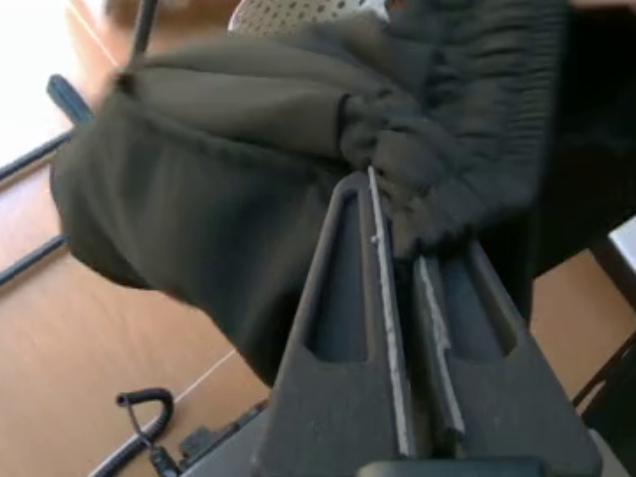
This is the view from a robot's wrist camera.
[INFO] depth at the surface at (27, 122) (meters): 1.12
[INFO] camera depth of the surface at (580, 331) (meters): 1.48
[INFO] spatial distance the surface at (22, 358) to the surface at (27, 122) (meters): 0.45
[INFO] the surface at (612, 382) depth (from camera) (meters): 0.52
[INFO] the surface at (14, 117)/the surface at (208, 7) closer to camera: surface at (14, 117)
